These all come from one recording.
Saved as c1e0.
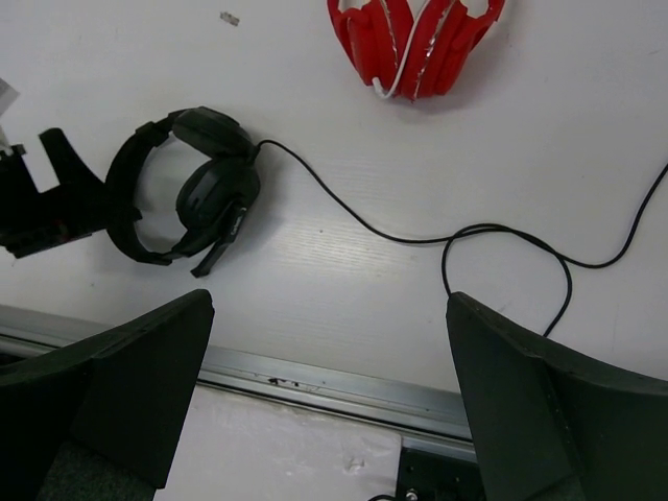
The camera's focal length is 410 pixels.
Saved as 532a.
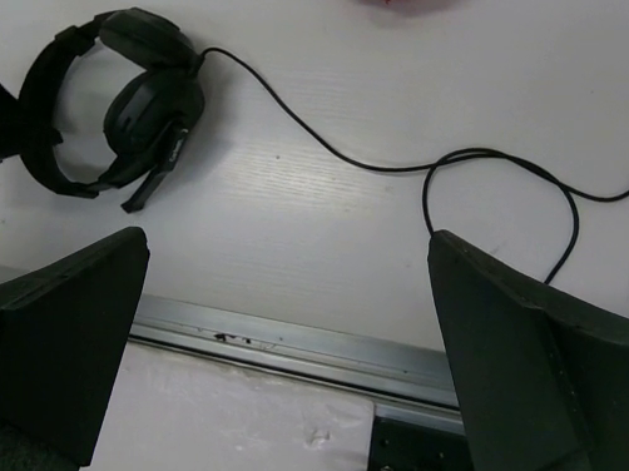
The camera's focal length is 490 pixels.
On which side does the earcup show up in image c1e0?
left

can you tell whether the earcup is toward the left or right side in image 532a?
left

